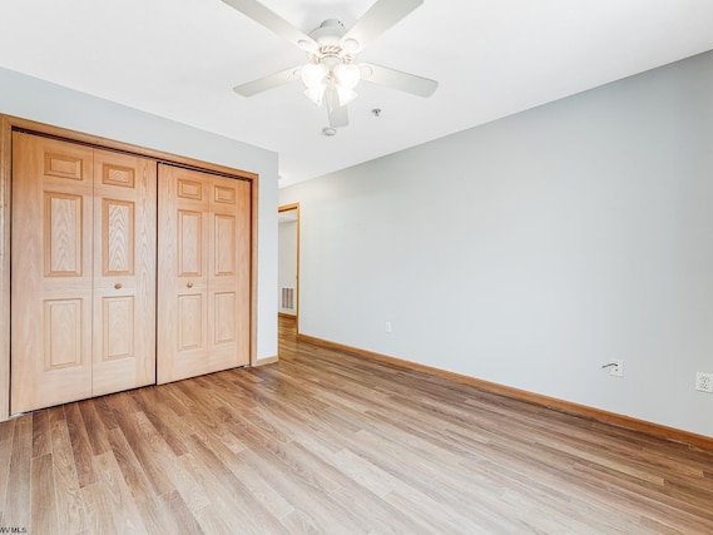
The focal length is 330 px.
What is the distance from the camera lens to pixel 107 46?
193cm

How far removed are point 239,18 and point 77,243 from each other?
6.56 feet

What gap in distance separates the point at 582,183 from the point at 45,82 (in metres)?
3.97

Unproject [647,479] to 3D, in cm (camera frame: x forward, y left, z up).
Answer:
(175, -149, -109)

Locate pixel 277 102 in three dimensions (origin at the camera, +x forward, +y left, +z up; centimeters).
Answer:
(259, 63, 131)

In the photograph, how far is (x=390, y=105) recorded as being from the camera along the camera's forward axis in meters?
2.69

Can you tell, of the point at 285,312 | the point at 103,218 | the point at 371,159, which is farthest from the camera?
the point at 285,312

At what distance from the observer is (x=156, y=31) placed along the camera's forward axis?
1.81m

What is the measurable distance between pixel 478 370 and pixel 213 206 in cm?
297

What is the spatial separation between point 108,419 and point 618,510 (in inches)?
116

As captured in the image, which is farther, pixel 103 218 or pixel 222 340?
pixel 222 340

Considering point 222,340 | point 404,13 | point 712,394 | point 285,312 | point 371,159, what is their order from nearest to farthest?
1. point 404,13
2. point 712,394
3. point 222,340
4. point 371,159
5. point 285,312

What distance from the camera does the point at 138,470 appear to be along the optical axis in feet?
5.46

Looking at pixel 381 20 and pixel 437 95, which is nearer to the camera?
pixel 381 20

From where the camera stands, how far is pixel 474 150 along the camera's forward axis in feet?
10.3

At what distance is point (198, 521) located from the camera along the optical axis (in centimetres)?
135

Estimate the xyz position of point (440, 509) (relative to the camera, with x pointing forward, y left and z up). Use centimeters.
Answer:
(148, -37, -108)

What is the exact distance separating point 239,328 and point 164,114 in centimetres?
211

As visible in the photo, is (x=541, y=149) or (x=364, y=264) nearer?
(x=541, y=149)

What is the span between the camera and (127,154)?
268 centimetres

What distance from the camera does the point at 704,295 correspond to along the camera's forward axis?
2.09 meters

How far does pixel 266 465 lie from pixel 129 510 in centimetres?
61

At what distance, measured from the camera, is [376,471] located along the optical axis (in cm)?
173
